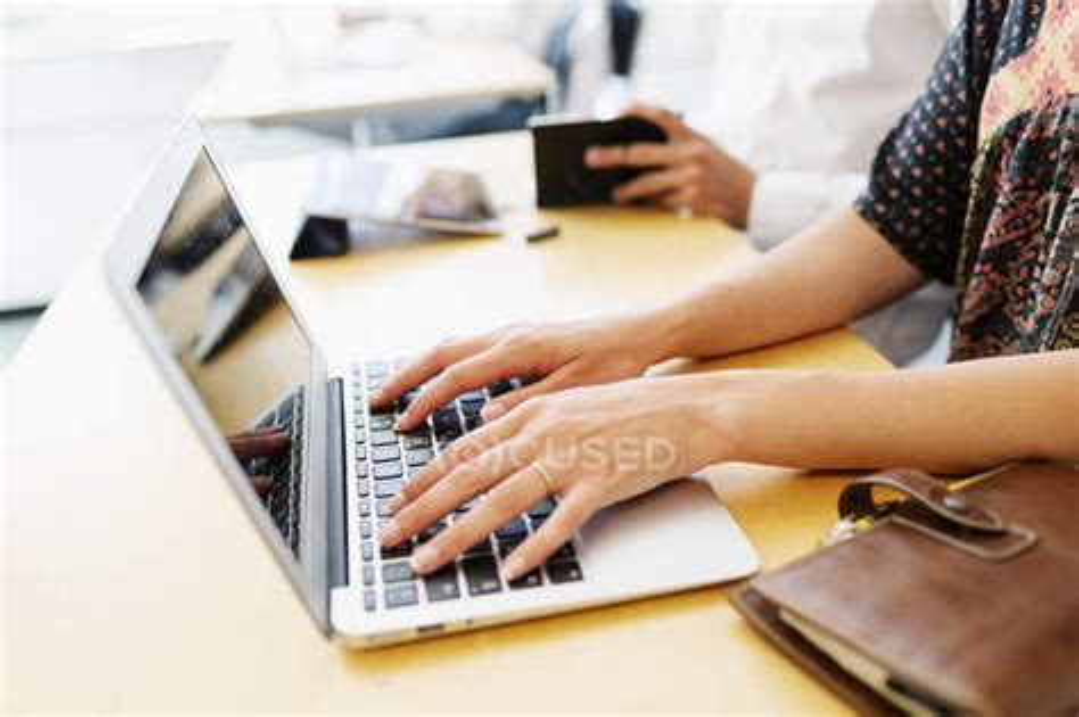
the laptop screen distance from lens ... 28.5 inches.
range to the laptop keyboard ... 30.0 inches.
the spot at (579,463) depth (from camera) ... 27.8 inches.
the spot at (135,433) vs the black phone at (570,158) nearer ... The spot at (135,433).
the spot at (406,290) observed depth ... 40.5 inches.
